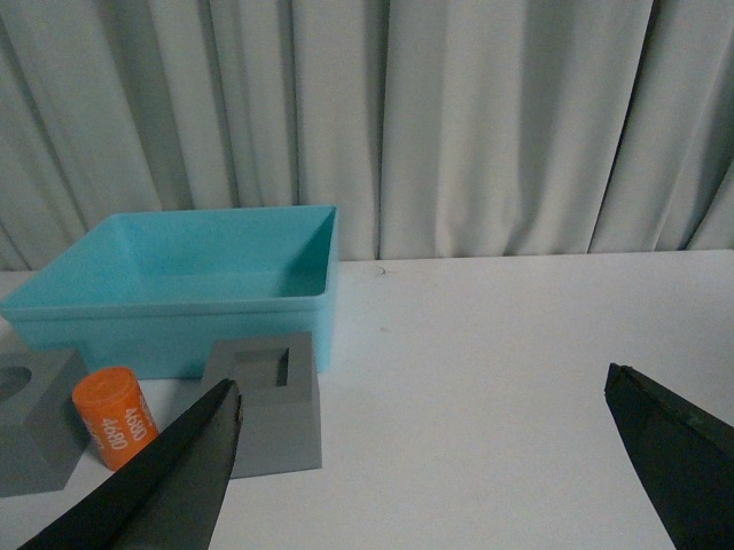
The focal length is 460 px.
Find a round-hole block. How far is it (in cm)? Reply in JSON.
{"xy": [29, 417], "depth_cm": 34.3}
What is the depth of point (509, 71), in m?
0.565
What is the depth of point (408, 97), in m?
0.566
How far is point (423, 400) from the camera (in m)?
0.458
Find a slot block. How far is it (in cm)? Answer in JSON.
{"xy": [270, 401], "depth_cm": 34.9}
